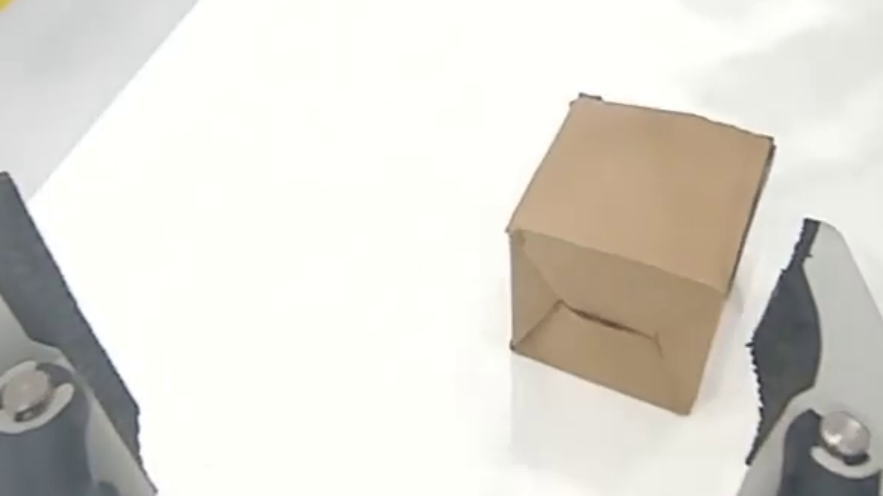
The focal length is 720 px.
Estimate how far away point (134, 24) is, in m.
1.81
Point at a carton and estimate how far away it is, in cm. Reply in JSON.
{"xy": [634, 271], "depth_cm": 24.5}
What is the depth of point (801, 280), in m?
0.11
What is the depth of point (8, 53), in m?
1.82
